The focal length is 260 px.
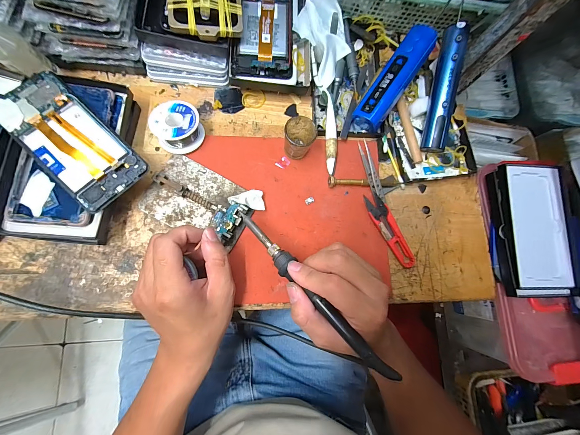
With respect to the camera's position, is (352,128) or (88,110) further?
(352,128)

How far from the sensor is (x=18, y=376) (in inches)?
31.44

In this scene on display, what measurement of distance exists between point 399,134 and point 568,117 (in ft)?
1.400

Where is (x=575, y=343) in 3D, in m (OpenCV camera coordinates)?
(0.405, 0.178, 0.369)

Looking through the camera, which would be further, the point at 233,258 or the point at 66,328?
the point at 66,328

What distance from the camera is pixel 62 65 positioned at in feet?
1.019

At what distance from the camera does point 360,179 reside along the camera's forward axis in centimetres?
33.1

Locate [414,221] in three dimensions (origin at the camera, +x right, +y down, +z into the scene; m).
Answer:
(0.164, 0.005, 0.343)

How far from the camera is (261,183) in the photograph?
320 mm

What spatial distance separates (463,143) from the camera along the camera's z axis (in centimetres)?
35.9

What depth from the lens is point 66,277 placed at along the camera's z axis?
275 mm

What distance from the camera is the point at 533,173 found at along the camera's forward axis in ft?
1.213

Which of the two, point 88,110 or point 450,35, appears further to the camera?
point 450,35

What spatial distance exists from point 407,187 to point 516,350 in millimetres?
261

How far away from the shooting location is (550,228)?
14.43 inches

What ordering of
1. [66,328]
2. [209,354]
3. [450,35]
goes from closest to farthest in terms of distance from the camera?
[209,354] → [450,35] → [66,328]

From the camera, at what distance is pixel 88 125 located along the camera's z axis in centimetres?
26.8

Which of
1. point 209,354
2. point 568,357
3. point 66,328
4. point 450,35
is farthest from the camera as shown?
point 66,328

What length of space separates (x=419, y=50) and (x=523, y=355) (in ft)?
1.381

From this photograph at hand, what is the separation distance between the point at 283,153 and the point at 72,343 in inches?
38.76

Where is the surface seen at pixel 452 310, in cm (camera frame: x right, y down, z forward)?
(29.4, 16.9, 47.2)

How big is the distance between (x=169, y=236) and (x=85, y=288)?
136mm

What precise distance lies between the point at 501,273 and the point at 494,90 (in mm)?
381
